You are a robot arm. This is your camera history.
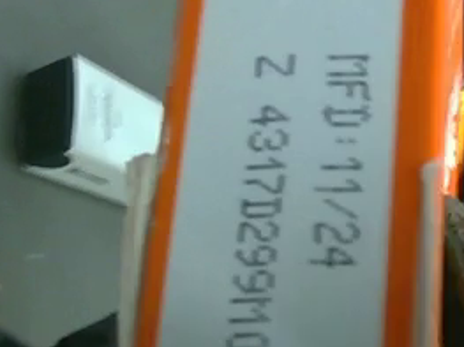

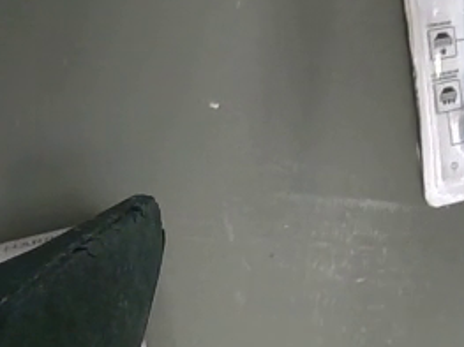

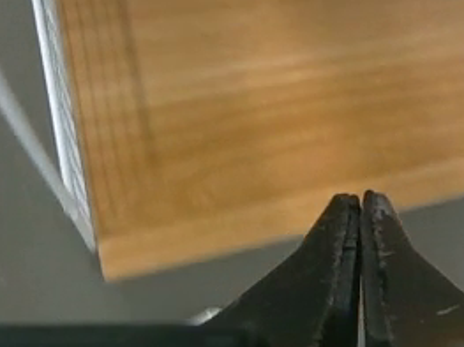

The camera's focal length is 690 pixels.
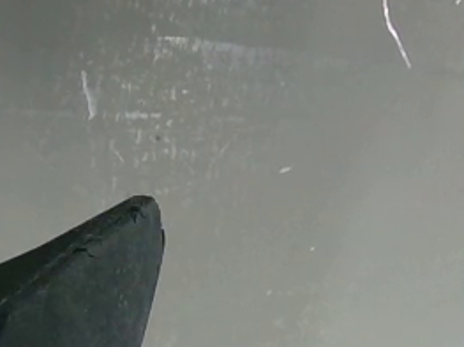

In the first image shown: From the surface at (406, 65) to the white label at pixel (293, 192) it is 2.0 cm.
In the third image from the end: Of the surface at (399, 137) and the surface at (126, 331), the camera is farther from the surface at (399, 137).
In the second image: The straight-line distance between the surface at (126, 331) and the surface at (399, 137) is 24.4 cm.
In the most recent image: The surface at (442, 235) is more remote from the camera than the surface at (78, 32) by 11.1 cm.
